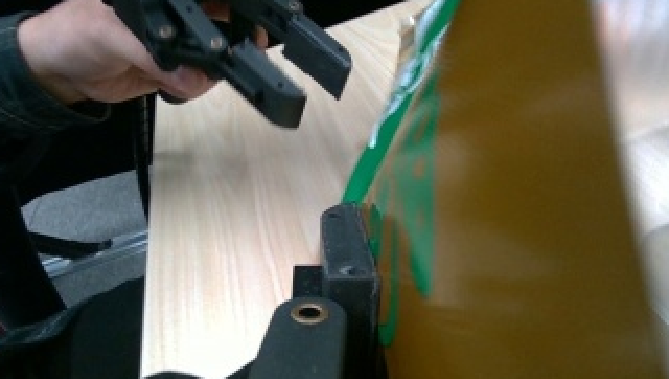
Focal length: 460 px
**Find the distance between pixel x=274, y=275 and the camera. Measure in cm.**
The camera is 26 cm from pixel x=274, y=275.

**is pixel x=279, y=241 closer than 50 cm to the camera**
Yes

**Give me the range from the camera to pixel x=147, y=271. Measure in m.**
I'd say 0.28 m.

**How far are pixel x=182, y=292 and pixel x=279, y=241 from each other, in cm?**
Somewhere around 6 cm.

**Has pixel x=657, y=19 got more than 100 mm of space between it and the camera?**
Yes

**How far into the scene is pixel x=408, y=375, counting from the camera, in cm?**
Roughly 7 cm.

